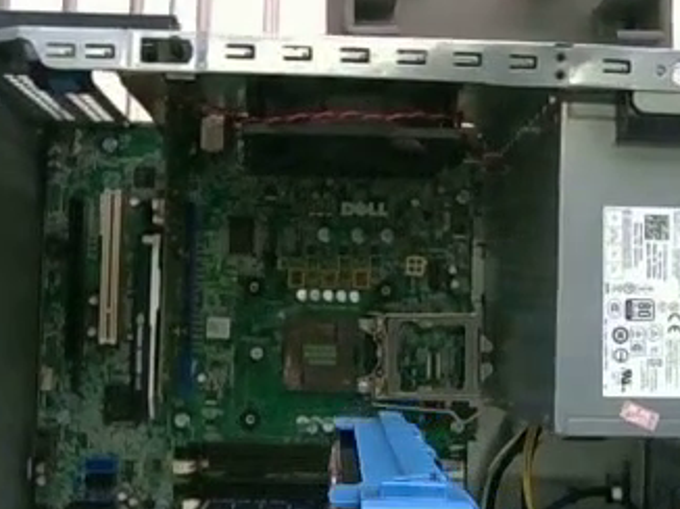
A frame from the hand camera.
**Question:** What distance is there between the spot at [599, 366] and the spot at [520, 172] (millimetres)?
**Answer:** about 113 mm

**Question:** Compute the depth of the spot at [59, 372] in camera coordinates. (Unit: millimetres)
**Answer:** about 464 mm

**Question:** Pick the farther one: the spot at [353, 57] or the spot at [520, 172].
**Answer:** the spot at [520, 172]

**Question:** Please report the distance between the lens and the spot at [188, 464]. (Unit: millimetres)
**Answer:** about 446 mm

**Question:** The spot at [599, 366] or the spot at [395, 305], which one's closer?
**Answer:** the spot at [599, 366]

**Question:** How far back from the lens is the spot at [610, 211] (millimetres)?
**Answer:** about 338 mm

